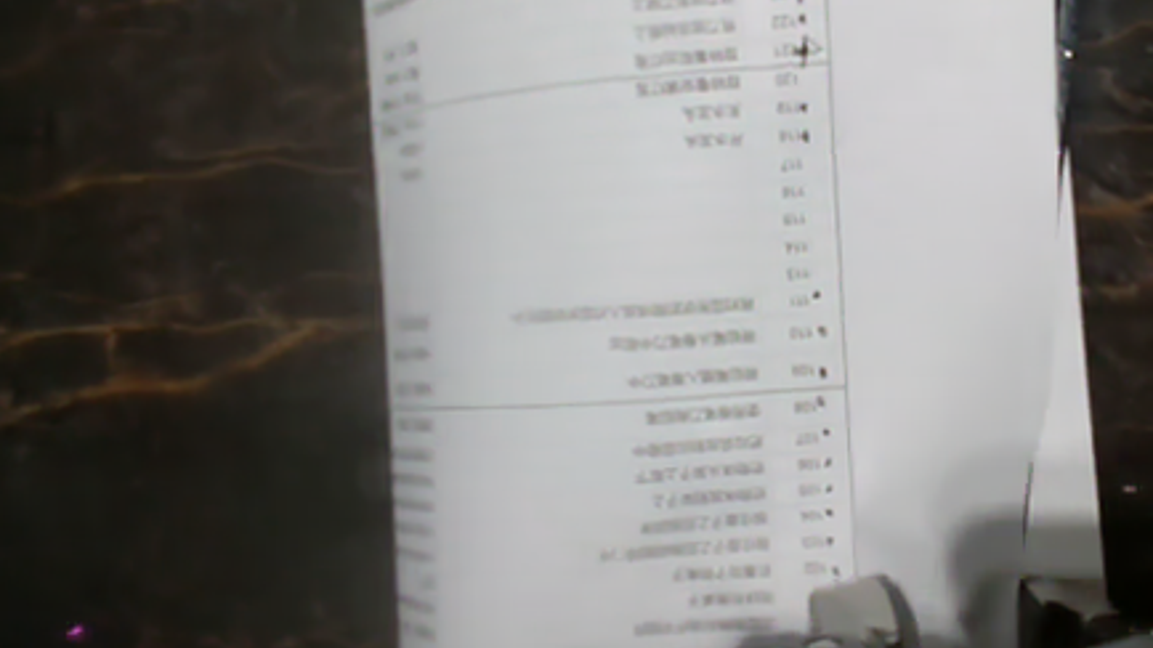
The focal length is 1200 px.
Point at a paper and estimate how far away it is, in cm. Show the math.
Position in the image: (710, 54)
Edge pixels: (388, 325), (1051, 293)
Apparent size = sqrt((1051 - 388)^2 + (325 - 293)^2) = 664 px
Real size ≈ 14.0 cm
Distance = focal length * real size / apparent size = 1200 * 14.0 / 664 = 25.3 cm
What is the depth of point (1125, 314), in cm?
24.3
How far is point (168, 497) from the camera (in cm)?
26.8
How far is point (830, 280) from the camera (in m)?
0.244
